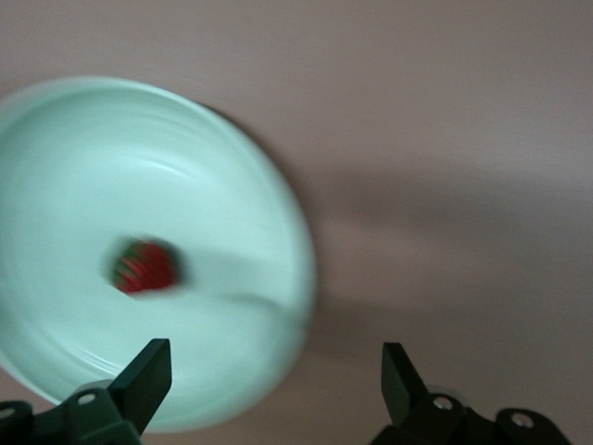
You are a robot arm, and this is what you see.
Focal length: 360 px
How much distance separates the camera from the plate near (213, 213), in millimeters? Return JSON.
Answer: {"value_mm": 198}
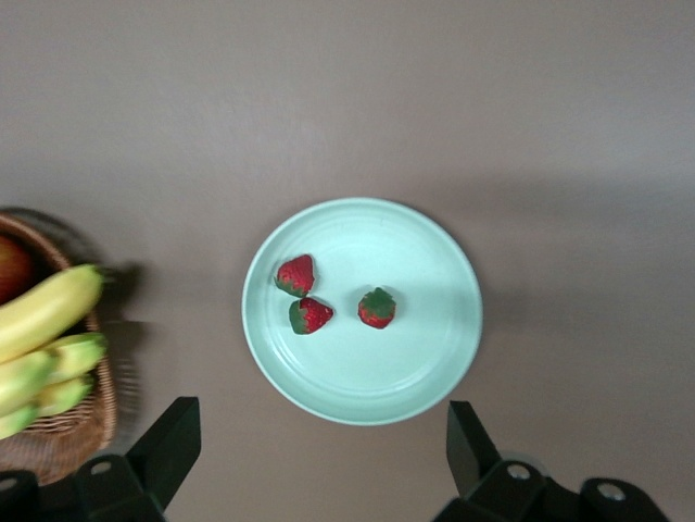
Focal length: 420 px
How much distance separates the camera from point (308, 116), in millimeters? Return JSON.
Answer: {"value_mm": 341}
